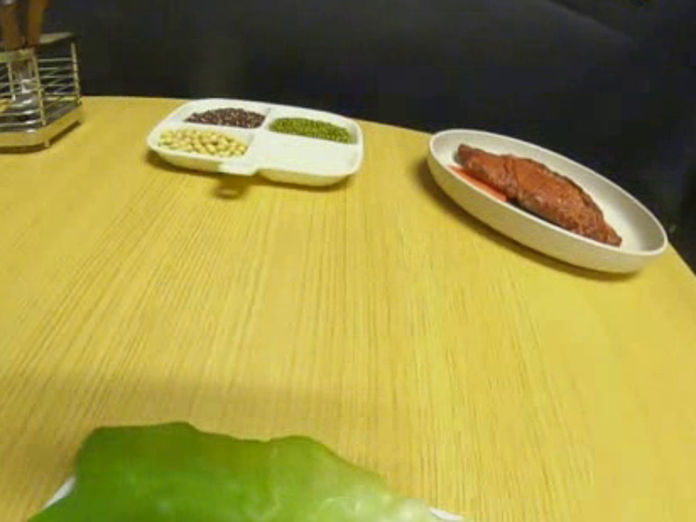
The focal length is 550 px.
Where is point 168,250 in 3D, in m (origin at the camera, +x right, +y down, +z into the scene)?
(-0.098, -0.009, 0.297)

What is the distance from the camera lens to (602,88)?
634 millimetres

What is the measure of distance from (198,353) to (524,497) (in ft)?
0.49

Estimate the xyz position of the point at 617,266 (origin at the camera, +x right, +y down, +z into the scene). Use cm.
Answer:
(19.1, -0.9, 36.2)

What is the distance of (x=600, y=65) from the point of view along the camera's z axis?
24.15 inches

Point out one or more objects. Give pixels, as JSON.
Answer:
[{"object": "wire utensil holder", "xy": [22, 85]}]

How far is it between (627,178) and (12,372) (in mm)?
777

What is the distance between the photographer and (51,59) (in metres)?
0.45

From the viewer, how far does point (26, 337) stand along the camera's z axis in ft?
0.70

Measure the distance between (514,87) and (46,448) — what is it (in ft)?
2.15

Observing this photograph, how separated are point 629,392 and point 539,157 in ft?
1.05

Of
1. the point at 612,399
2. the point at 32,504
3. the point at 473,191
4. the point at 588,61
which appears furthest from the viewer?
the point at 588,61

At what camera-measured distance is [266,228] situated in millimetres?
336

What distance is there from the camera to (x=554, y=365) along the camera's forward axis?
26.9 cm

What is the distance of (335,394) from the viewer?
219mm

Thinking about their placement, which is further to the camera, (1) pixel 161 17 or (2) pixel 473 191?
(1) pixel 161 17

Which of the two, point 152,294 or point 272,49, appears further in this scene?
point 272,49

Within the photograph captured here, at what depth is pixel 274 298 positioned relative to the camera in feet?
0.89
